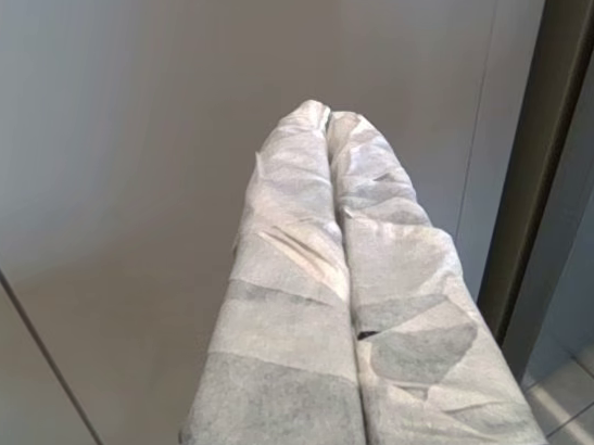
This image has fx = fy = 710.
From where the camera is, is the point at (478,166) the more distant one compared to the point at (490,24)? yes
distance camera the point at (518,85) 71.1 cm
If I'm looking through this camera, how far away is the point at (584,358)? 120.4 cm
the depth at the point at (285,86)? 52.3 cm
